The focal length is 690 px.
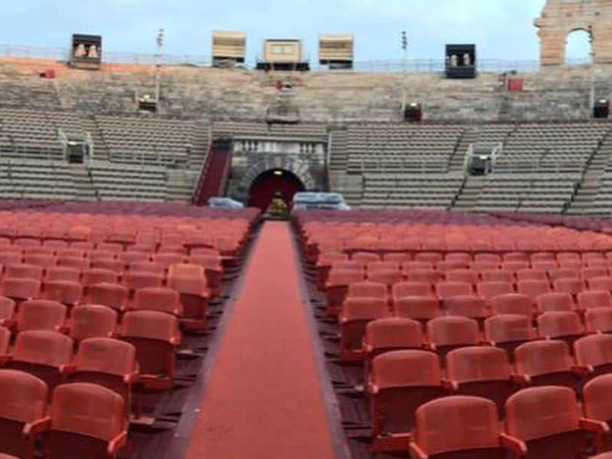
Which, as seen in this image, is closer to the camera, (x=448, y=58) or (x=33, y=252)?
(x=33, y=252)

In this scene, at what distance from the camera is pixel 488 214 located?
29.5 metres

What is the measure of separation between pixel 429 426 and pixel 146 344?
3.13 m

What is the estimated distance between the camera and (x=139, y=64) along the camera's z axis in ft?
158

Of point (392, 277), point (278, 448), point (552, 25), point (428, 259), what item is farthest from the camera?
point (552, 25)

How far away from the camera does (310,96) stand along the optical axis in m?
45.0

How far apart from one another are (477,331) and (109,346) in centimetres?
335

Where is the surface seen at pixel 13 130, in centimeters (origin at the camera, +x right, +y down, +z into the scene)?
(-1517, -516, 3602)

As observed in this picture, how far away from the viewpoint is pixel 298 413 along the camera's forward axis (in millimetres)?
5612

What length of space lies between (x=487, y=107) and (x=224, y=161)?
17.3 meters

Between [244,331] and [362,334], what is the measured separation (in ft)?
5.63

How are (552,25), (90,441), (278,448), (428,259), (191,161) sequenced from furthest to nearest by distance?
(552,25)
(191,161)
(428,259)
(278,448)
(90,441)

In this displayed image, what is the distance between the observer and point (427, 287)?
869 centimetres

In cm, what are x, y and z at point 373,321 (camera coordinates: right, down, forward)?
(63, 86, 654)

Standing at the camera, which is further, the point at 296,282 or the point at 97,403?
the point at 296,282

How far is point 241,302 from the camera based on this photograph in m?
10.2

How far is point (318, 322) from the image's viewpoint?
355 inches

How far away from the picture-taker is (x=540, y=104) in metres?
42.7

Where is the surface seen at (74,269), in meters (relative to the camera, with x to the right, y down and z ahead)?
(-2.95, 0.51, 8.89)

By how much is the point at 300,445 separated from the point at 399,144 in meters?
34.2

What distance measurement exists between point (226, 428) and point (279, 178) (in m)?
34.2

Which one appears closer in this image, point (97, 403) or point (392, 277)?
point (97, 403)

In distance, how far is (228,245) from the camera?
44.6 ft
